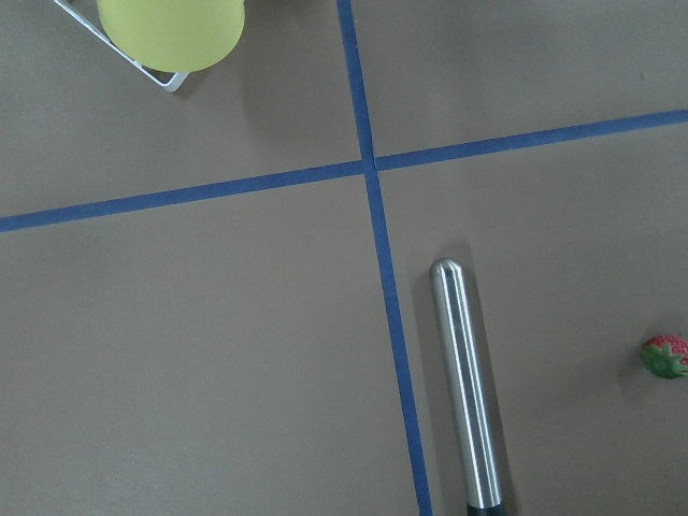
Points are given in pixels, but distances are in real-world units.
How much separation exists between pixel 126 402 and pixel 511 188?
0.312m

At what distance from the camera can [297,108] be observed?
0.350 metres

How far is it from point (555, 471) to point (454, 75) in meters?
0.295

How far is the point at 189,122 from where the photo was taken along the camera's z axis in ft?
1.142

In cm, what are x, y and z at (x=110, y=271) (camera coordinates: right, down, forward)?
(-16.4, 0.7, 35.0)

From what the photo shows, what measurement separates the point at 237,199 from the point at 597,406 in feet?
0.983

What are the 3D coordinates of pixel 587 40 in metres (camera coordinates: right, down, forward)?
(0.173, -0.157, 0.355)

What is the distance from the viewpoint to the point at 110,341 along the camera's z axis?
0.351 metres

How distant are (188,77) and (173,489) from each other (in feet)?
0.954

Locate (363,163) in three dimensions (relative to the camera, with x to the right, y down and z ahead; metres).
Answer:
(0.014, -0.069, 0.353)

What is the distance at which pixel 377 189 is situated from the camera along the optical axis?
35.4 cm

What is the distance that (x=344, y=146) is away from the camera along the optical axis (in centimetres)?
35.2

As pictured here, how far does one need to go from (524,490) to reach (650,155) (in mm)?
260

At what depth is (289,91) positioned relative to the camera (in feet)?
1.147

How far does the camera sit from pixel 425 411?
360 millimetres

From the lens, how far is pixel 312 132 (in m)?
0.351

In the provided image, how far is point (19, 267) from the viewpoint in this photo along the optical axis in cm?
34.8

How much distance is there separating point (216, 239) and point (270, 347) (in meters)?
0.086
